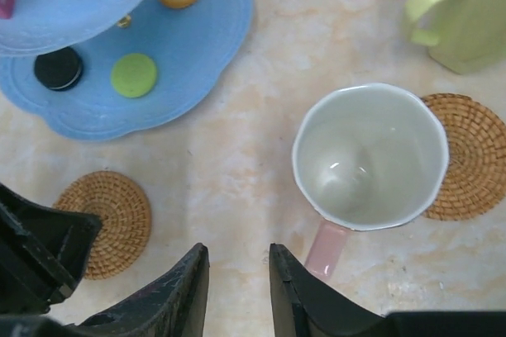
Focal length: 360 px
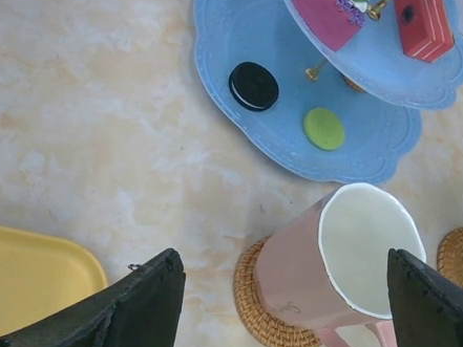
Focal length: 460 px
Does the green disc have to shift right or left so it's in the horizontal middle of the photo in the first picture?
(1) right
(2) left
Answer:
1
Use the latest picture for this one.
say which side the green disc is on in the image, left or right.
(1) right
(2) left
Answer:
1
